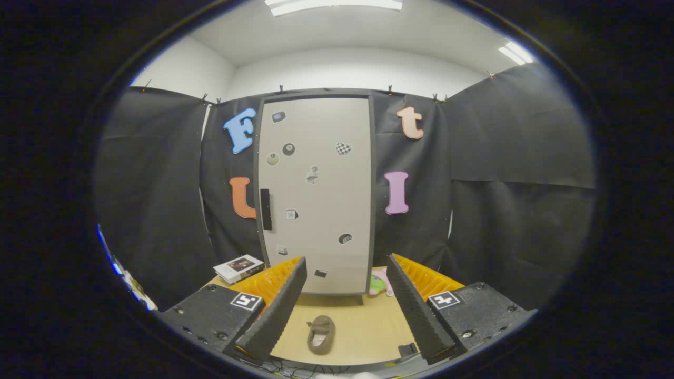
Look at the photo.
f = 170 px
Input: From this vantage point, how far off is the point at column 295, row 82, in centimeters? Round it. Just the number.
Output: 106
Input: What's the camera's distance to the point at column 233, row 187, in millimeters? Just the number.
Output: 1057
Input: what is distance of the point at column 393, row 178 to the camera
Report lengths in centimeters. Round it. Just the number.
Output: 110
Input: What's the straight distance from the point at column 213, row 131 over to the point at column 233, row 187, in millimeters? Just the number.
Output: 609
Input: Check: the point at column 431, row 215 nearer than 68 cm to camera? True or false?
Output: False
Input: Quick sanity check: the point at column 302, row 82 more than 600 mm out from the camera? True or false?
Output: True
